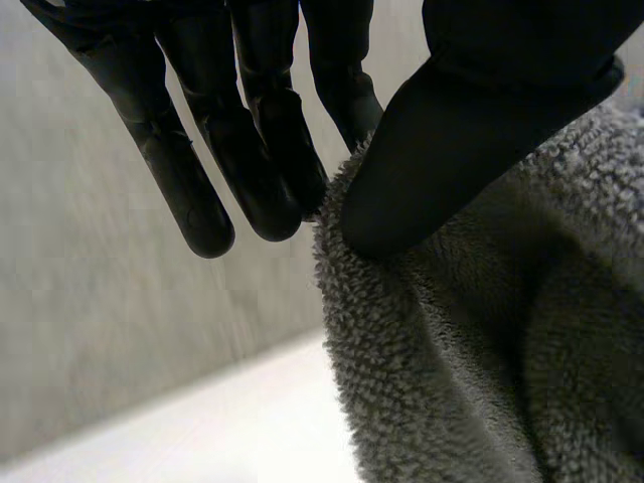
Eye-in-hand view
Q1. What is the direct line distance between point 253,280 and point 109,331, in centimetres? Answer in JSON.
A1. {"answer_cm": 22.1}

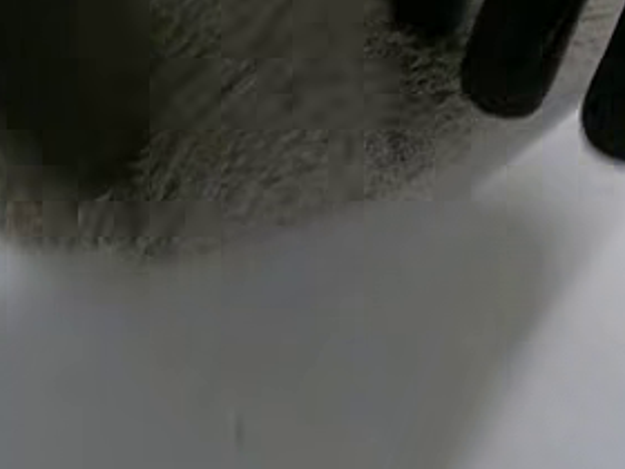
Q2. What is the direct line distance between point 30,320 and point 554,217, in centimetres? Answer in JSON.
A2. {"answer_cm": 10.7}

